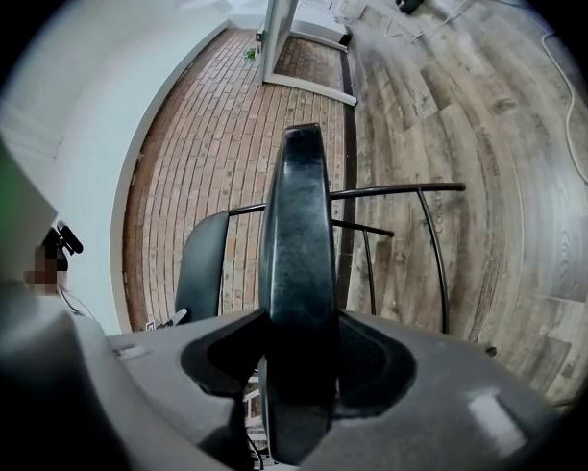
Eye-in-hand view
Q: Estimate how far the backrest @ (203, 265) lies from the seat @ (297, 249) in the physical scene. (Unit: millimetres) Number only.
A: 444
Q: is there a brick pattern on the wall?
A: Yes, there is.
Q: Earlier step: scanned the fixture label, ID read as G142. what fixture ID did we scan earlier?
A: The fixture ID was G142.
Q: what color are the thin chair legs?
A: The chair legs are black.
Q: The seat @ (297, 249) — depth (millimetres)? Number only.
A: 98
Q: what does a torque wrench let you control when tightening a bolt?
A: How much torque is applied
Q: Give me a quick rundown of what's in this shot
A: A sideways wide-angle view of a room with a dark chair, a brick-patterned wall and a plank floor, with gripper parts up close.
Q: Please report the distance between the lens and the point at (365, 295). (Unit: millimetres) Number only.
A: 707
